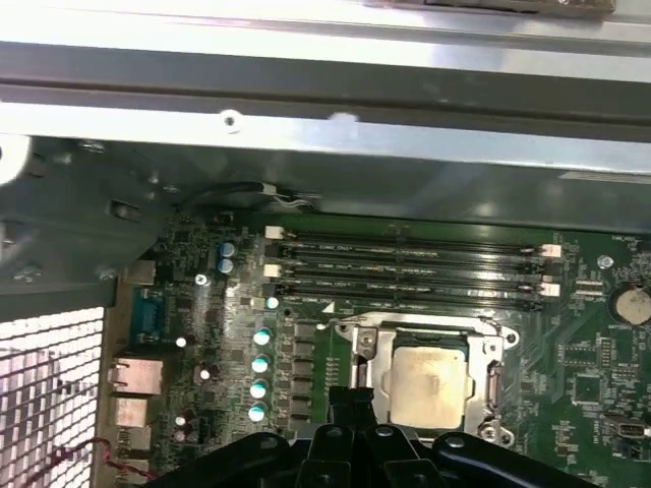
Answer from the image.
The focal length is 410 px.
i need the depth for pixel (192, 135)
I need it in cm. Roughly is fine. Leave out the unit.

8

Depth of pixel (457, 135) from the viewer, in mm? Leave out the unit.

81

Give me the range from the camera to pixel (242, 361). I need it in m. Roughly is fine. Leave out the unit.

0.23

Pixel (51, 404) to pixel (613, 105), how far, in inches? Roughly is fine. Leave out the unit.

8

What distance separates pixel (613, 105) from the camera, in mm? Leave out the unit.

80

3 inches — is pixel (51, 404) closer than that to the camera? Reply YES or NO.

NO.

